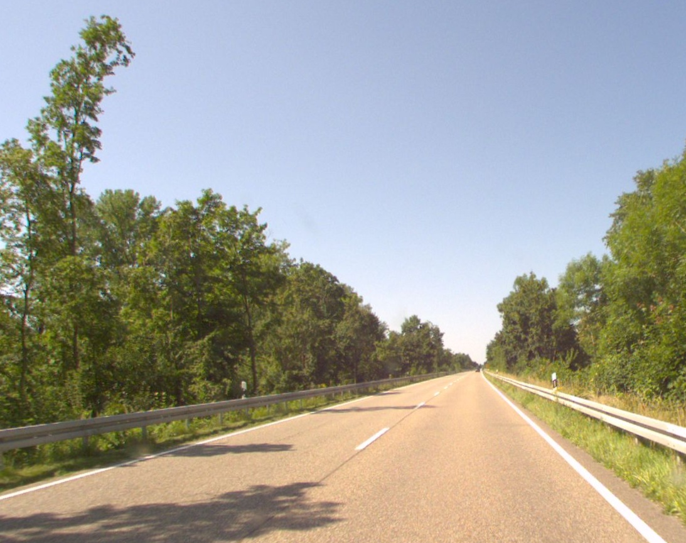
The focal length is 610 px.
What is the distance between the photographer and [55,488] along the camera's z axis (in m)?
9.04

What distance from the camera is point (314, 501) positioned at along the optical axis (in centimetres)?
710

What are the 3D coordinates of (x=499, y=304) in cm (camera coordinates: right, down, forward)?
(1960, 393, 7391)

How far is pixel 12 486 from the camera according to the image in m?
9.30

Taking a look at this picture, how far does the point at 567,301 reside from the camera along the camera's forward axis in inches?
1293

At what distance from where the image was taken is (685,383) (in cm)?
1375

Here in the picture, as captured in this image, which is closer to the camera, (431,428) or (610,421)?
(610,421)

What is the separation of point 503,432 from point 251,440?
5.74 metres

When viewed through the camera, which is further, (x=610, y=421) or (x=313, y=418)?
(x=313, y=418)

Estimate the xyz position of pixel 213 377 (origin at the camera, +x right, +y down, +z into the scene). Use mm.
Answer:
(-6881, 5889, 35107)

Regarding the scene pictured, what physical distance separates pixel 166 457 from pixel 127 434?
2.07 metres

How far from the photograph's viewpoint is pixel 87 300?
23550 millimetres

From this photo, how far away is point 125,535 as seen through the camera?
610 cm

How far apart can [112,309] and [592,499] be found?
72.5 feet

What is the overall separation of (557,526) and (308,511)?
2.69 metres

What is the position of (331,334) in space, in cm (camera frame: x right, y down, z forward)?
(-61, 466, 4568)

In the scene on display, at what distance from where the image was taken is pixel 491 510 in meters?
6.08

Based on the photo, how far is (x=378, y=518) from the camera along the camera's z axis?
6042 mm

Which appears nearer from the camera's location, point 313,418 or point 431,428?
point 431,428

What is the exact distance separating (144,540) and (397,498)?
2.68 m

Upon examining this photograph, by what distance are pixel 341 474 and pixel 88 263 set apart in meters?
17.8

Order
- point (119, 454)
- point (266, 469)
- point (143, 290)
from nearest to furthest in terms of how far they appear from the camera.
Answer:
point (266, 469), point (119, 454), point (143, 290)

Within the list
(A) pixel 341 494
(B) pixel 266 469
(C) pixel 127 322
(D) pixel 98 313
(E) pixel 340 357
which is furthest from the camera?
(E) pixel 340 357
